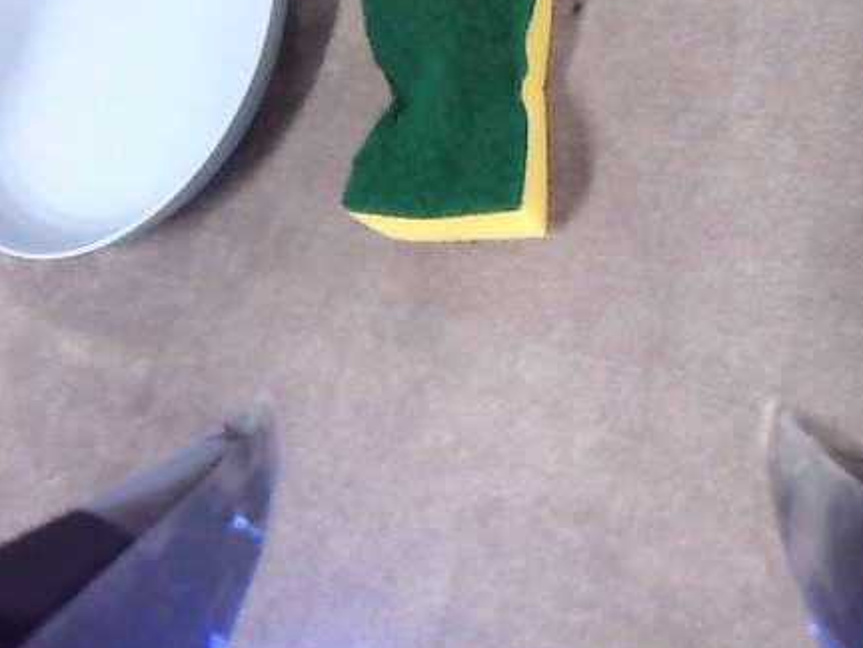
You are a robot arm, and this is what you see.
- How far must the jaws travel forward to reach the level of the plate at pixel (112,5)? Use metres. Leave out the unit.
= 0.30
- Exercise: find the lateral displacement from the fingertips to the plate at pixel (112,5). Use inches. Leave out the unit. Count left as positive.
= 7
